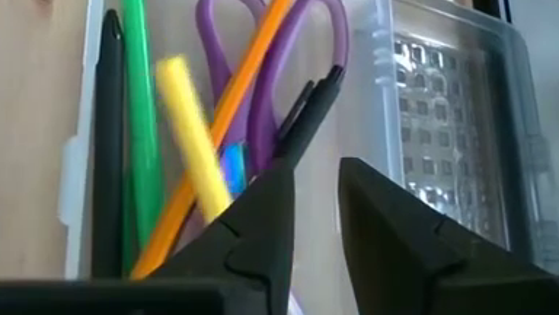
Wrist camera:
Q1. What vertical offset, in the gripper frame, lies between the dark pen at <111, 63> and the gripper's approach axis?
A1. That's 1.1 centimeters up, gripper frame.

Q2. how far is the green pen at <146, 178> off the gripper centerline, left or right?
A2. 5.8 centimeters left, more or less.

Q3. In 3D, how far are the fingertips from the orange pencil?
A3. My estimate: 7.5 centimeters.

